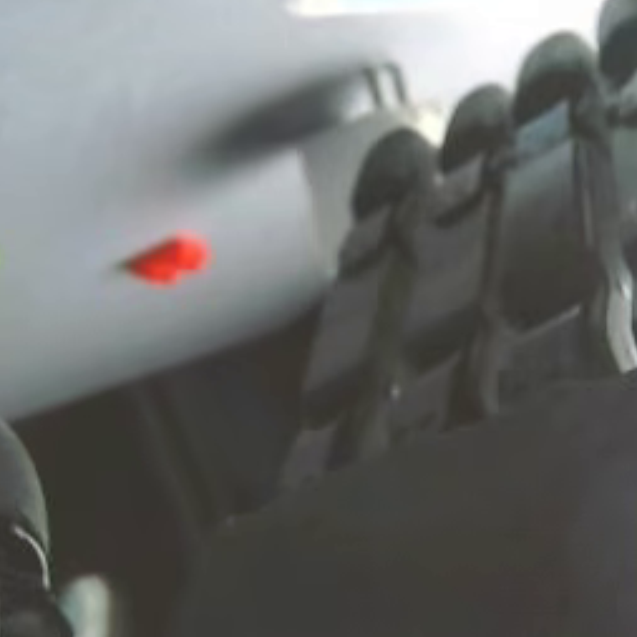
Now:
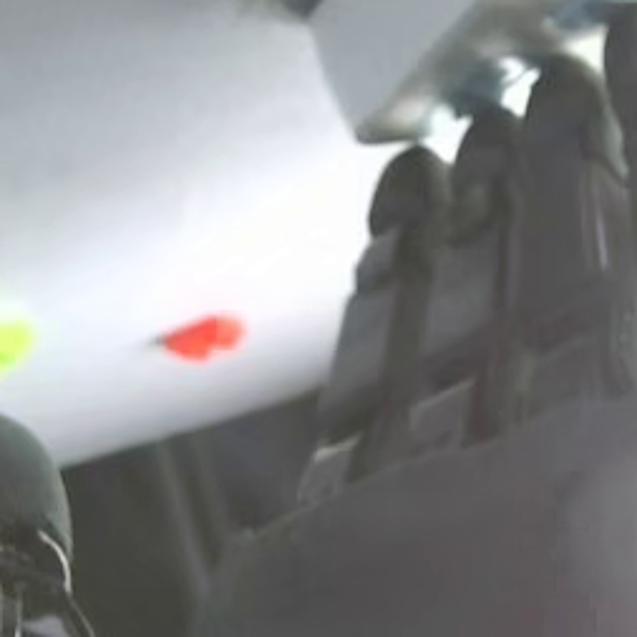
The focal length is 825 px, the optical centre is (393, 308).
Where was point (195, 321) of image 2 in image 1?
[157, 243]
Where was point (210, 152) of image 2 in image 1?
[151, 43]
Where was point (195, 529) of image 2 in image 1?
[177, 466]
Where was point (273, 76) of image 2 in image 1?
out of view
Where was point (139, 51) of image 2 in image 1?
out of view
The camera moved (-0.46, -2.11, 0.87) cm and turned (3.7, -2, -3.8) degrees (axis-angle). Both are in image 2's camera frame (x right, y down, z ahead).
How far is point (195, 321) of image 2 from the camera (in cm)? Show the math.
In image 1: (157, 243)
Lens distortion: small
With the camera's turn undone = (157, 243) rotated by (-3.7, 2, 3.8) degrees = (192, 282)
Disparity in y = 282 − 321 = -39 px
Pixels from centre = 282 − 308 = -26 px
Depth = (focal length × move down − pixels from centre × move ahead) / disparity = (825 × (-2.11) − (-26) × 0.87) / (-39) = (-1740.75 − (-22.62)) / (-39) = -1718.13 / (-39) = 44.1 cm
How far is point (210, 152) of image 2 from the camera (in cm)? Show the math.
In image 1: (151, 43)
Lens distortion: small
With the camera's turn undone = (151, 43) rotated by (-3.7, 2, 3.8) degrees = (202, 89)
Disparity in y = 89 − 152 = -63 px
Pixels from centre = 89 − 308 = -219 px
Depth = (focal length × move down − pixels from centre × move ahead) / disparity = (825 × (-2.11) − (-219) × 0.87) / (-63) = (-1740.75 − (-190.53)) / (-63) = -1550.22 / (-63) = 24.6 cm
